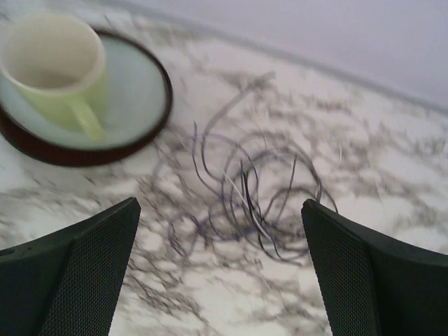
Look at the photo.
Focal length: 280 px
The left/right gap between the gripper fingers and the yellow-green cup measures 15.2 cm to the left.
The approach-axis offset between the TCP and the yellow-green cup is 16.0 cm.
